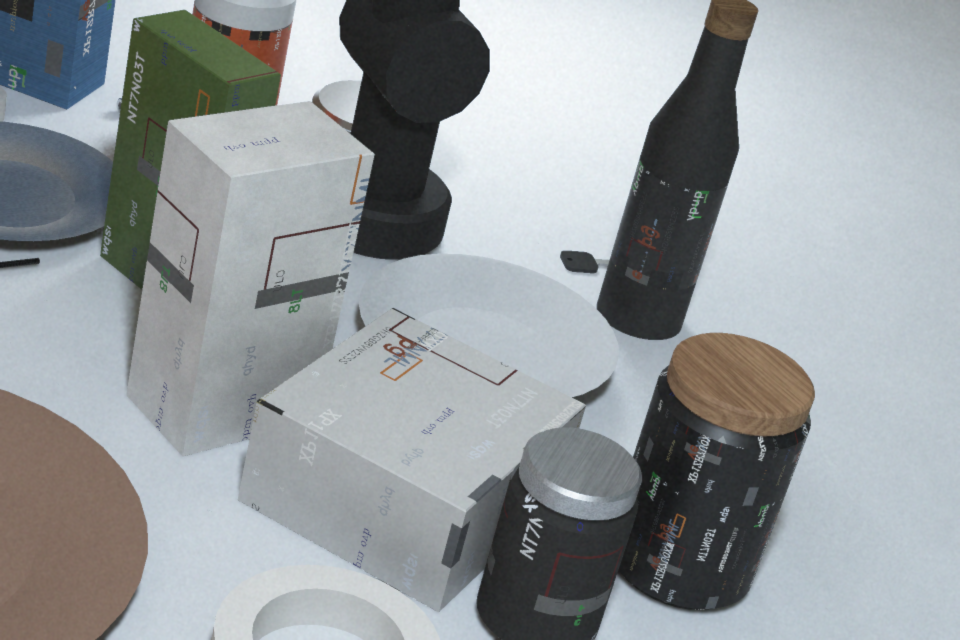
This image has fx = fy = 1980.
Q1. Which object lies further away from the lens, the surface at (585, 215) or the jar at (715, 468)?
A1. surface at (585, 215)

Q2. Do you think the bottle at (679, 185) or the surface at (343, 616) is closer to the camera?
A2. surface at (343, 616)

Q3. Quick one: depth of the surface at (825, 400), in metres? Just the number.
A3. 1.3

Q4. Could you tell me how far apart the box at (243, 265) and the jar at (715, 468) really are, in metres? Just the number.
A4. 0.3

